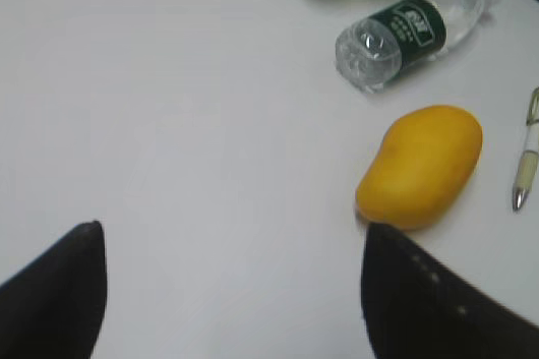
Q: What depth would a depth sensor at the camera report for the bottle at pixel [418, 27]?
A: 41.9 cm
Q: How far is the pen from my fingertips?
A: 38.2 cm
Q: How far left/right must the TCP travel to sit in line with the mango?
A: right: 13.5 cm
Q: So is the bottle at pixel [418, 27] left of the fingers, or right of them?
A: right
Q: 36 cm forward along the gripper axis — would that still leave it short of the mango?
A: no
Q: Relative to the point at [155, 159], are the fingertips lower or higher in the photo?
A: lower
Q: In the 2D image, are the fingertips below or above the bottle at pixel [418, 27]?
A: below
